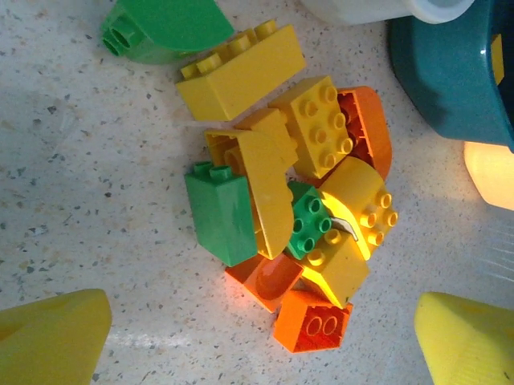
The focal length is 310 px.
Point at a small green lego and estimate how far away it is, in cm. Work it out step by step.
Position in the image: (313, 222)
Edges: (309, 185), (309, 252)
Span in pixels = 252 − 185 = 67 px
Actual span ≈ 3.9 cm
Distance = focal length × actual span / span in pixels = 310 × 3.9 / 67 = 18.0 cm
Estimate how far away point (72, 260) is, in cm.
12.8
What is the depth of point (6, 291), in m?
0.117
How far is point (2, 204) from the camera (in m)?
0.111
